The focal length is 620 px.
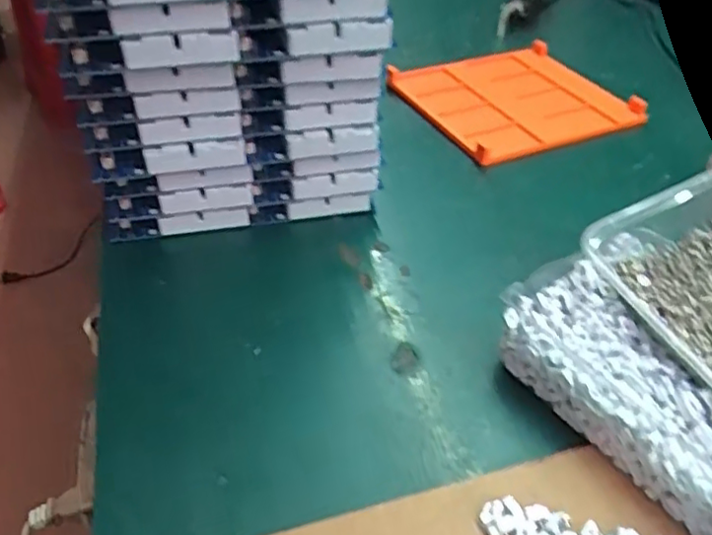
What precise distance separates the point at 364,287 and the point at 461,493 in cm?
15.0

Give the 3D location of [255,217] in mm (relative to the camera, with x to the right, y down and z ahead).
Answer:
(-71, -36, 444)

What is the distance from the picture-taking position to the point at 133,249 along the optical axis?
1.420ft

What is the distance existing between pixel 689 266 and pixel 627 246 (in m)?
0.04

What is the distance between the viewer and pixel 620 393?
300 mm

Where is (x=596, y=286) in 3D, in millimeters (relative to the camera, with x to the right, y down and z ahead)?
(137, 11, 354)

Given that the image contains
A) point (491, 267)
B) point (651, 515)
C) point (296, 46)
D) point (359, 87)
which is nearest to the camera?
point (651, 515)

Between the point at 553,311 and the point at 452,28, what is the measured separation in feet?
1.36

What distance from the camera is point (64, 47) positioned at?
1.110ft

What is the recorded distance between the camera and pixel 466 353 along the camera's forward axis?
372mm

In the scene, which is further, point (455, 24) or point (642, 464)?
point (455, 24)

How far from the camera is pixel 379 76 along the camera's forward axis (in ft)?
1.28

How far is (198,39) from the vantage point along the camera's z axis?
335 millimetres

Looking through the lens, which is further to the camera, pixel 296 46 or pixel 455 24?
pixel 455 24

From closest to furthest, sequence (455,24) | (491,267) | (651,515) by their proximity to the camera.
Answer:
1. (651,515)
2. (491,267)
3. (455,24)

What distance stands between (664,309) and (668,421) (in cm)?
6.8

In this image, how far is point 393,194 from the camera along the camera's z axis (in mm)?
455

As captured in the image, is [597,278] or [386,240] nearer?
[597,278]

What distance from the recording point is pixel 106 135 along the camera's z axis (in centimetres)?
39.2

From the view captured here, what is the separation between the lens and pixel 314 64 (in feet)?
1.19

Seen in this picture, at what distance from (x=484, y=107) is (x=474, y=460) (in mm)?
373

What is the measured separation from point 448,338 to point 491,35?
455 millimetres

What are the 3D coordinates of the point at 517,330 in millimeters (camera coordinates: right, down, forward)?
(87, 34, 336)
